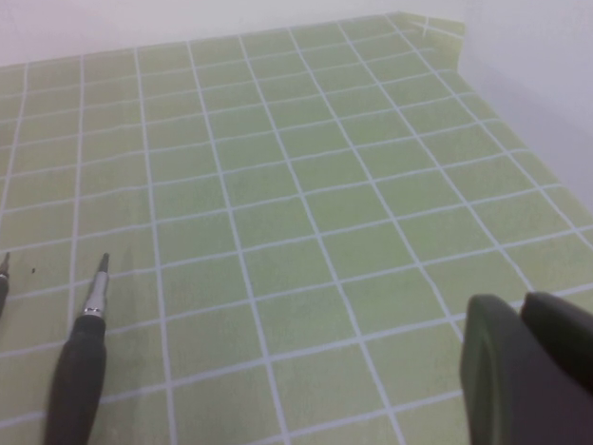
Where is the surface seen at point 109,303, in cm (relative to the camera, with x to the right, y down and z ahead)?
(-10.3, 4.5, 32.0)

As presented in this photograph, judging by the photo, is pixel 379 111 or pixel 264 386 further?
pixel 379 111

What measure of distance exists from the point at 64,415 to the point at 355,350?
0.14 m

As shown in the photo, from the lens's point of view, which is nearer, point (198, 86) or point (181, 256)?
point (181, 256)

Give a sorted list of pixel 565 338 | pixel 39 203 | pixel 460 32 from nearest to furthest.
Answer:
pixel 565 338, pixel 39 203, pixel 460 32

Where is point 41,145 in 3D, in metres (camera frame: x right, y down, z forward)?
(-0.193, -0.058, 0.441)

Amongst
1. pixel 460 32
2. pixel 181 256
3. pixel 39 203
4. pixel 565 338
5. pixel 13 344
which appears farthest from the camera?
pixel 460 32

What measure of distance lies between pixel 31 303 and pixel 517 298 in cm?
26.5

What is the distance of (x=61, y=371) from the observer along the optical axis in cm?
28.0

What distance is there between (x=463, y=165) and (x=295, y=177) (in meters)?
0.12

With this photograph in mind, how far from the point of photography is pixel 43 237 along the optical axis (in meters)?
0.36

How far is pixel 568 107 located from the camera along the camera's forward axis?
0.66m

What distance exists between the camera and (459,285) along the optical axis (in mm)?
317

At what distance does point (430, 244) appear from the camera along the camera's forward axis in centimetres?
34.1

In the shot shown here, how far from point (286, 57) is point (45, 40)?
222mm

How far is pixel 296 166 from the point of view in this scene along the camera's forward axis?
0.41 meters

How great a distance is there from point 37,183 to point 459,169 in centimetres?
29.1

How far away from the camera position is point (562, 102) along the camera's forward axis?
0.66 meters

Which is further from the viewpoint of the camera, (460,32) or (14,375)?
(460,32)

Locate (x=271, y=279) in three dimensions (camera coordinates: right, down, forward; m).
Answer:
(-0.014, 0.032, 0.327)

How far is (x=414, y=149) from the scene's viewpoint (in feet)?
1.35

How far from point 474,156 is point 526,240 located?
0.277 ft

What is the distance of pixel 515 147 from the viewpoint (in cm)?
40.8
